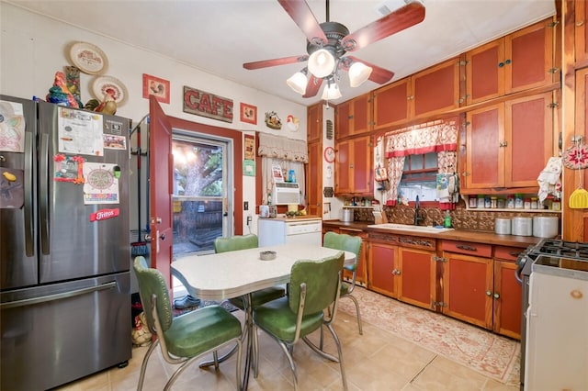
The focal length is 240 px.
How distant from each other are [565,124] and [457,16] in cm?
125

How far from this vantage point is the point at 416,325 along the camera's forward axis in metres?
2.38

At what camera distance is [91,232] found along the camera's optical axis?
1704mm

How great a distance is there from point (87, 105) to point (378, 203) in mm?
3570

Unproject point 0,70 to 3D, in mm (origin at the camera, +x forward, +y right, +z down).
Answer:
(1930, -2355, -1006)

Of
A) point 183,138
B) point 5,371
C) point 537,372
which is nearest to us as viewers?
point 537,372

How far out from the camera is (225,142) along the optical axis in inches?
137

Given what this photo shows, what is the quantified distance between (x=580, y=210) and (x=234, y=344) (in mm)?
2885

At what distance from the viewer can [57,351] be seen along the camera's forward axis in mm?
1585

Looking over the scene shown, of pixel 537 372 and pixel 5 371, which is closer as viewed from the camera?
pixel 537 372

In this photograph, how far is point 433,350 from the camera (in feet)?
6.54

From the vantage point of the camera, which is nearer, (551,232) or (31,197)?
(31,197)

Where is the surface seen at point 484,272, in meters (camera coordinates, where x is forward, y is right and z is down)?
(2.26, 1.79, 0.72)

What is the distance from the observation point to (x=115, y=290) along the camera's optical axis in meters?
1.80

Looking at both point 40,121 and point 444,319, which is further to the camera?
point 444,319

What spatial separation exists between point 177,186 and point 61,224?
1.54m

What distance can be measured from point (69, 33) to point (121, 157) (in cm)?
148

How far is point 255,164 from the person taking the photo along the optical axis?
11.9 feet

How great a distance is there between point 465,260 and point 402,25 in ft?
7.17

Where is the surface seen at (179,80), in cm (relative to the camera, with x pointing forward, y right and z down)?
(288, -137, -138)

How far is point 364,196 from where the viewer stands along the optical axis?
401 cm

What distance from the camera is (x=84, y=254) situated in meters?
1.68

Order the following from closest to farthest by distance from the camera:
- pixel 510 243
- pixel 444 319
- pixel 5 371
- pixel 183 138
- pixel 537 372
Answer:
pixel 537 372, pixel 5 371, pixel 510 243, pixel 444 319, pixel 183 138
